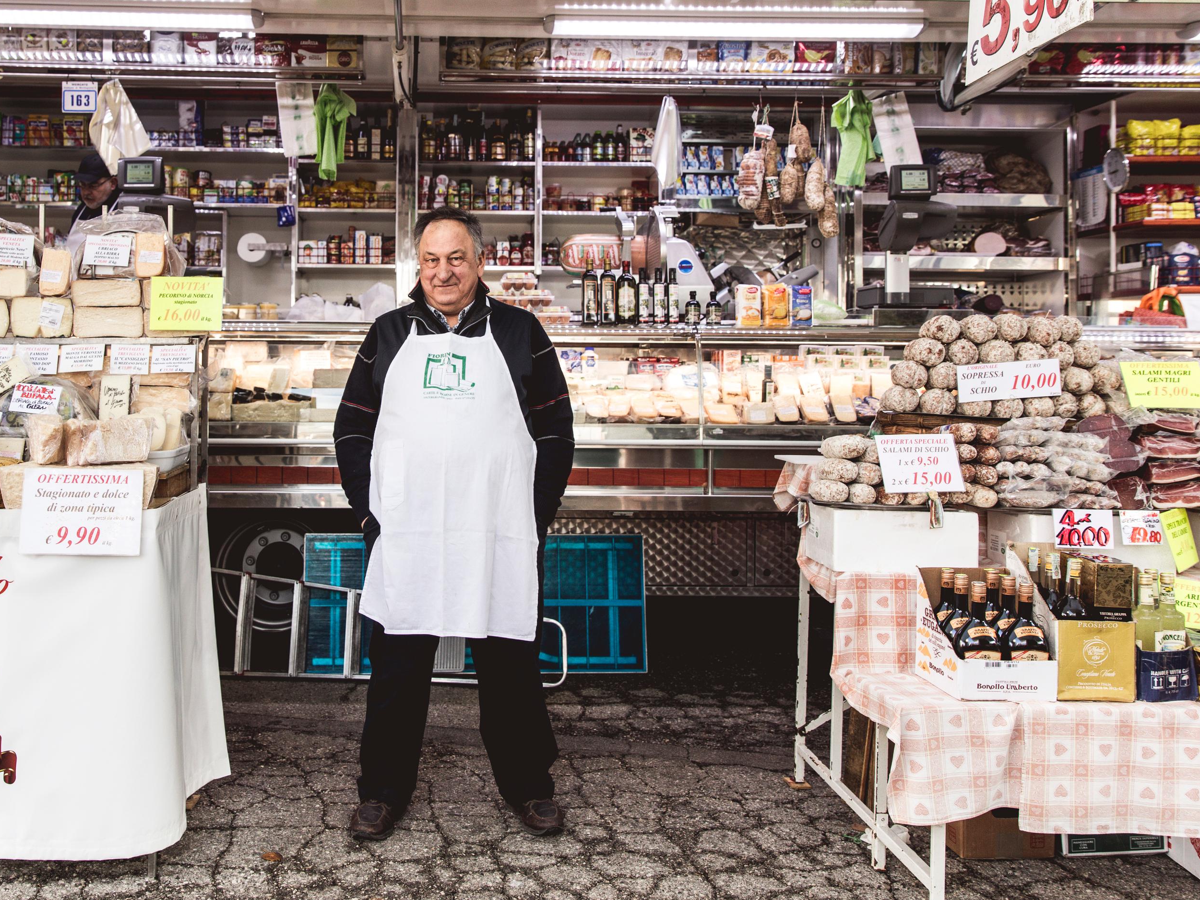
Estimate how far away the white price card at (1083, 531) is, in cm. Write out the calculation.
Endpoints: (1053, 524), (1113, 525)
Physical size ~ 16.5 cm
Size in pixels = sqrt((1113 - 1053)**2 + (525 - 524)**2) = 60 px
Focal length ~ 1030 px
Distance from the camera = focal length * physical size / size in pixels = 1030 * 16.5 / 60 = 283.2 cm
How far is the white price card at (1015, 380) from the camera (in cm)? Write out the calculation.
Endpoints: (957, 384), (1061, 376)
Physical size ~ 30.2 cm
Size in pixels = sqrt((1061 - 957)**2 + (384 - 376)**2) = 104 px
Distance from the camera = focal length * physical size / size in pixels = 1030 * 30.2 / 104 = 299.1 cm
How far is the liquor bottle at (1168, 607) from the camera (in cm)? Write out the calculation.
Endpoints: (1173, 575), (1169, 651)
Physical size ~ 19.3 cm
Size in pixels = sqrt((1173 - 1169)**2 + (651 - 575)**2) = 76 px
Distance from the camera = focal length * physical size / size in pixels = 1030 * 19.3 / 76 = 261.6 cm
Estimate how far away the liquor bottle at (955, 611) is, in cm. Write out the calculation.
Endpoints: (954, 572), (954, 650)
Physical size ~ 20.4 cm
Size in pixels = 650 - 572 = 78 px
Distance from the camera = focal length * physical size / size in pixels = 1030 * 20.4 / 78 = 269.4 cm
